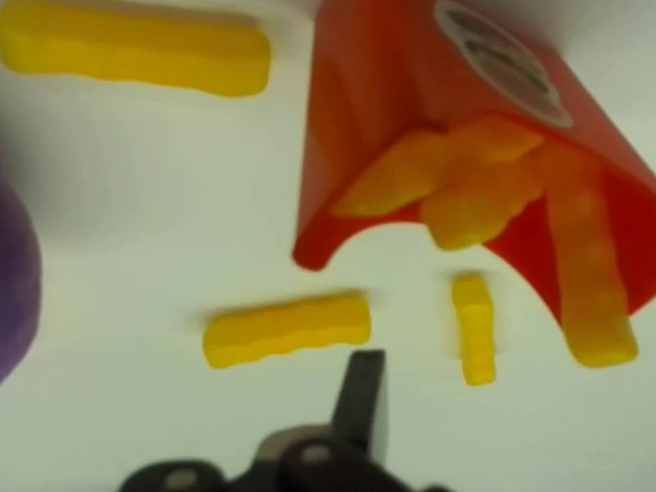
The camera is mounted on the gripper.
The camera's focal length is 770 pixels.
Of the red container near column 420, row 86 and point column 600, row 404, the more remote from the camera is point column 600, row 404.
Comparing point column 468, row 257 and point column 201, row 451, the more distant object is point column 201, row 451.
The z-distance from the camera to point column 272, row 116 is eight inches.
